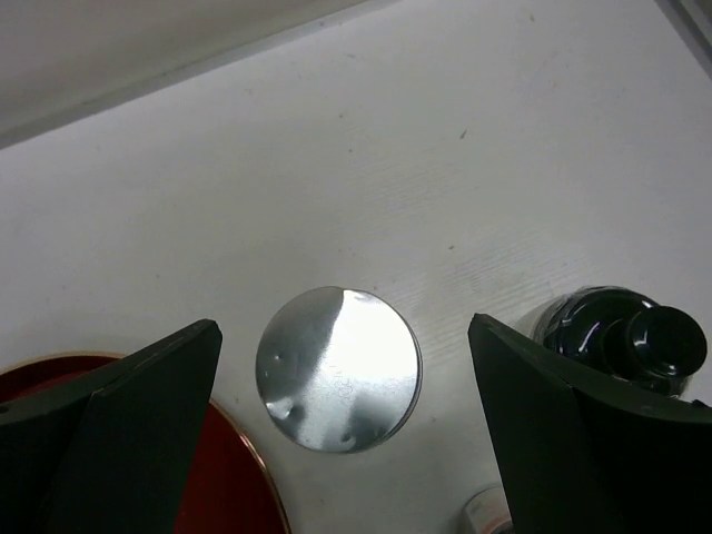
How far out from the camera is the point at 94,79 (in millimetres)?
375

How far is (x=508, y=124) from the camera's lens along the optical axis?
331 mm

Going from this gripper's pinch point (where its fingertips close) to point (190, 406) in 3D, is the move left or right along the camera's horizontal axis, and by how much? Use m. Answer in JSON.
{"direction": "left", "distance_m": 0.042}

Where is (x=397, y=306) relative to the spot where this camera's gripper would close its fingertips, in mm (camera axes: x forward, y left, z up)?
(154, -32, -5)

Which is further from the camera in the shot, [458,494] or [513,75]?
[513,75]

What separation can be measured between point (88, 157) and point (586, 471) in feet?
1.337

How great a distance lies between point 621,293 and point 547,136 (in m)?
0.185

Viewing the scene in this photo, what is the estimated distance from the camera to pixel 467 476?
27.1 cm

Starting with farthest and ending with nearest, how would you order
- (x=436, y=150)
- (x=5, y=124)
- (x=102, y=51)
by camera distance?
(x=5, y=124)
(x=102, y=51)
(x=436, y=150)

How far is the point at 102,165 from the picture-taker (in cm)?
35.5

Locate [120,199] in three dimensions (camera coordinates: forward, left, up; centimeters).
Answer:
(34.5, 18.8, 5.7)

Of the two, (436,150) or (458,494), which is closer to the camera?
(458,494)

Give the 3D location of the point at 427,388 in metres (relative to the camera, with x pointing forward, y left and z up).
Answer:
(0.287, -0.046, -0.077)

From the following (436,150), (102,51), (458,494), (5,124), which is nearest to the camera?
(458,494)

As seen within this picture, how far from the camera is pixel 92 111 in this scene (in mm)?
372

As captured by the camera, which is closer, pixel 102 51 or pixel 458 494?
pixel 458 494

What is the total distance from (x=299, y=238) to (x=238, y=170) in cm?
7.7

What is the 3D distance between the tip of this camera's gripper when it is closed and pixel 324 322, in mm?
7

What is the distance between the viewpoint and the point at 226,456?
0.929 feet

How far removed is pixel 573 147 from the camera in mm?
321

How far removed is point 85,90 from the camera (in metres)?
0.379

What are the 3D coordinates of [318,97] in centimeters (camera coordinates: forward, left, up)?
(35.3, 3.2, 14.0)

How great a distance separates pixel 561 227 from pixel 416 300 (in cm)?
11.5

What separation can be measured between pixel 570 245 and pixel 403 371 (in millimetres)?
210

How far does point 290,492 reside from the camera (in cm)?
27.8

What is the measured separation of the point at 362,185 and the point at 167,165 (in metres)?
0.159

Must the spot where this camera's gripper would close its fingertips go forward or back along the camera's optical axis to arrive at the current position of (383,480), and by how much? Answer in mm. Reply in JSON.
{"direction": "forward", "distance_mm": 126}
